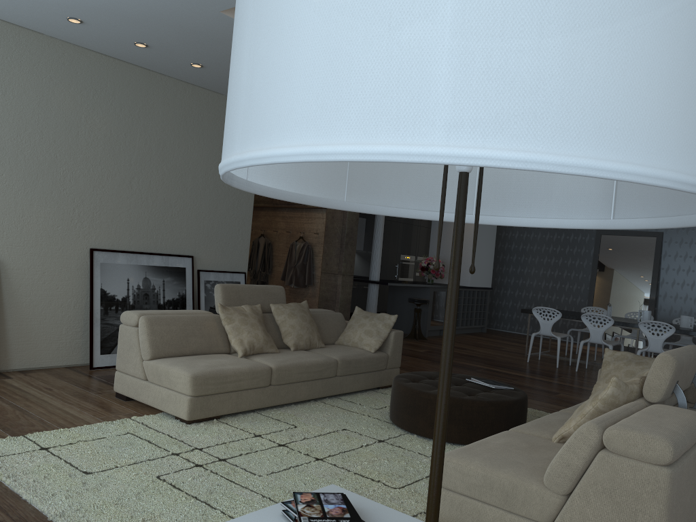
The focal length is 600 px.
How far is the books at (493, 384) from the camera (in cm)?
481.4
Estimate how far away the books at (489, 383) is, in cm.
480.7
